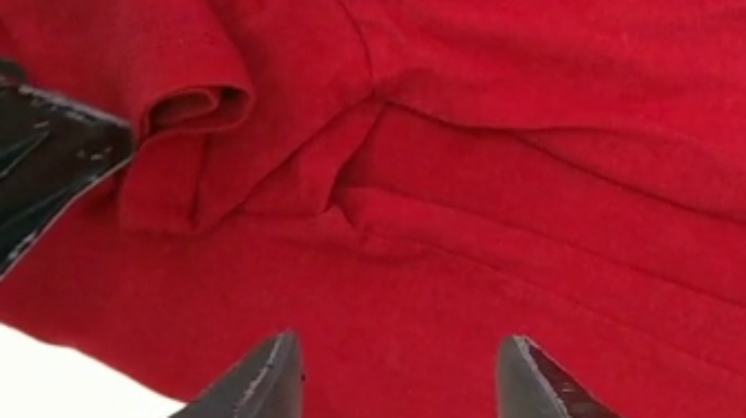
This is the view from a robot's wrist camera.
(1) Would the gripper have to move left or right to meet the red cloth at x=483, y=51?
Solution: right
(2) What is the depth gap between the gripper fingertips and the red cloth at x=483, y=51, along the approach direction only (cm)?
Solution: 16.0
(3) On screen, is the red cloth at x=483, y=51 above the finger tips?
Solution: yes
